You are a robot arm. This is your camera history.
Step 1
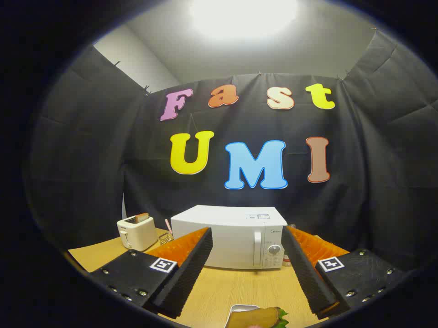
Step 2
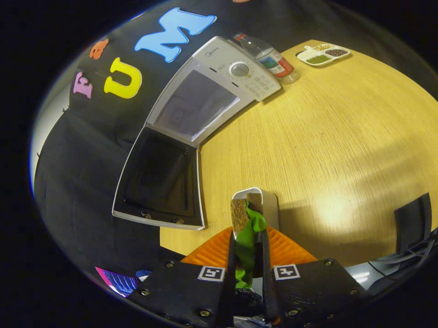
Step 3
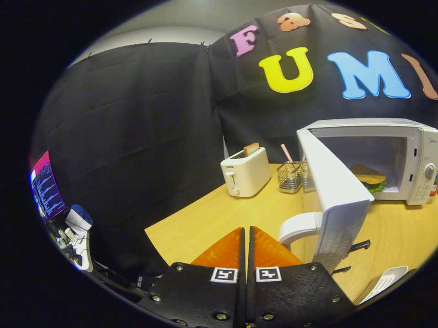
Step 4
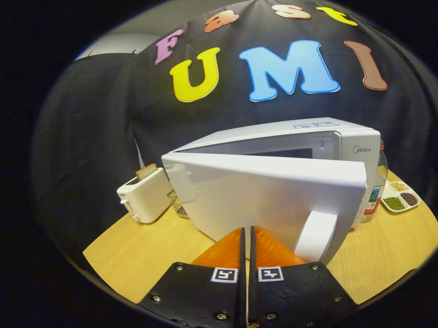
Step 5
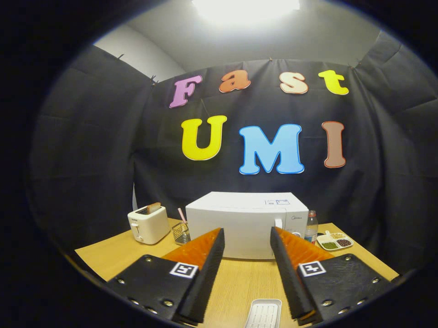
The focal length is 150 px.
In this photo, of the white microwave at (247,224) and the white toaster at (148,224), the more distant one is the white toaster.
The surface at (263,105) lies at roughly 814 mm from the camera.
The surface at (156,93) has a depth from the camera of 1155 mm.
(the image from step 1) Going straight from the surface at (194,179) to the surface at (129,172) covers 584 mm.
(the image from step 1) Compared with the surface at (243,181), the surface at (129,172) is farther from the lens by 214 mm.
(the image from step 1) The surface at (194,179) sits 908 mm from the camera.
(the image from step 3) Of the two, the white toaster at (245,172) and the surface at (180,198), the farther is the surface at (180,198).
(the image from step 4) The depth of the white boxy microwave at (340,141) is 146 mm.
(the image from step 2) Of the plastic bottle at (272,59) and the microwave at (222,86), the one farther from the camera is the microwave.
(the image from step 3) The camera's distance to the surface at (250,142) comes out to 920 mm.
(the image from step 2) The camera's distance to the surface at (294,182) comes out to 214 mm.
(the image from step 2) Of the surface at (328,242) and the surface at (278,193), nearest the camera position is the surface at (328,242).
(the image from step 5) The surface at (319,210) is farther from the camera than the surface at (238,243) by 223 mm.
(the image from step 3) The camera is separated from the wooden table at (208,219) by 466 mm.
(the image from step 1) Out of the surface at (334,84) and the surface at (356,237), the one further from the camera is the surface at (334,84).
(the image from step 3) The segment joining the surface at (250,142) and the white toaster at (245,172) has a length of 487 mm.
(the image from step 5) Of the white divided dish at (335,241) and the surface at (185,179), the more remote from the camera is the surface at (185,179).
